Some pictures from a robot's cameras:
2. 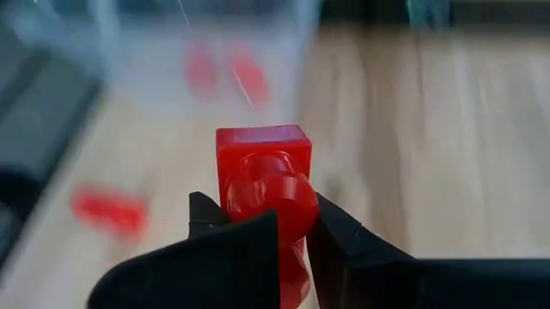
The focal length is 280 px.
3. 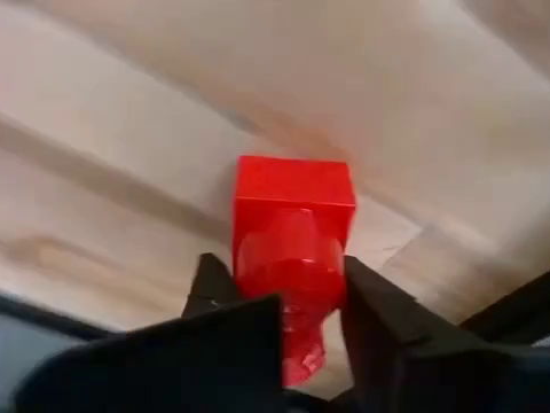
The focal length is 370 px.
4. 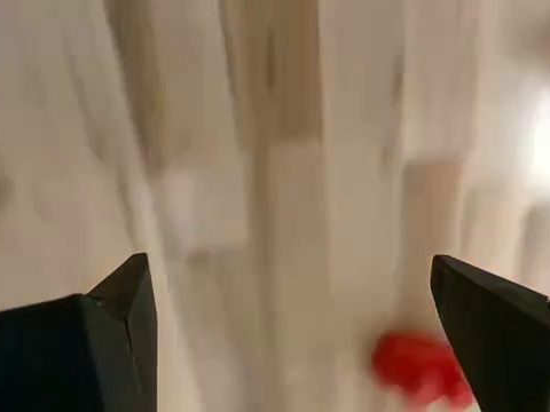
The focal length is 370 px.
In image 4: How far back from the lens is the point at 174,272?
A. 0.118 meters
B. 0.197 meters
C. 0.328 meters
B

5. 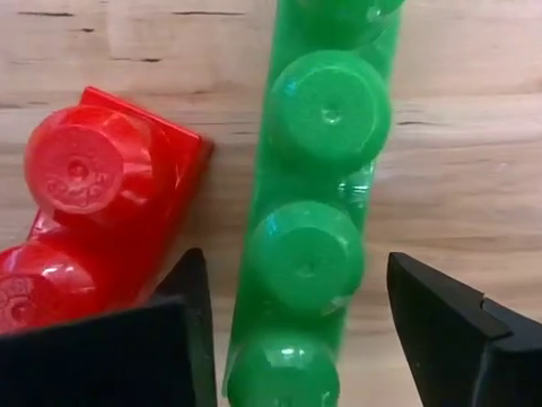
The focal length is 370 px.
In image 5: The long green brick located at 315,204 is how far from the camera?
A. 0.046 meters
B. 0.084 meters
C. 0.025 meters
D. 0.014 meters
B

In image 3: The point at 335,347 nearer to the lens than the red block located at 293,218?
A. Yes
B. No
B

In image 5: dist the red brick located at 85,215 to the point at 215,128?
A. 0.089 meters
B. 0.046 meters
B

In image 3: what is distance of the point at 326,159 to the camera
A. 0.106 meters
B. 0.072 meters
A

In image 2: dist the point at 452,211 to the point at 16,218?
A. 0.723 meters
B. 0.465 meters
B

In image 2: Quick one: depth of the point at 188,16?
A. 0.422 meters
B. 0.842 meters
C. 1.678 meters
A

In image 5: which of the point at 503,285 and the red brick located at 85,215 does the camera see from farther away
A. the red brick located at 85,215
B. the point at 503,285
B

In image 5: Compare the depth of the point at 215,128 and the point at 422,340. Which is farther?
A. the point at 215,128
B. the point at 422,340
A

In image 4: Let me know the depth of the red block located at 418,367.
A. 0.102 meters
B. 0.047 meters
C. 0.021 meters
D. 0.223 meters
D

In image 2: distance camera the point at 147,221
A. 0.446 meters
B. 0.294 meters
B

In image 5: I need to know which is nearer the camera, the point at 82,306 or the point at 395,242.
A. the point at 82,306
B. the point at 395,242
A

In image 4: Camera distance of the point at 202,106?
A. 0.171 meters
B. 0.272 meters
A

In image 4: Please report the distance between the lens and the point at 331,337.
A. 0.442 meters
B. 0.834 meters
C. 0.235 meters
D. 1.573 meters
C

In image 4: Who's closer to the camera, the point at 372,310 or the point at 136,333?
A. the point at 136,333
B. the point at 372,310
A

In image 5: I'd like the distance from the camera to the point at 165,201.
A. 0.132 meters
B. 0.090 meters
B

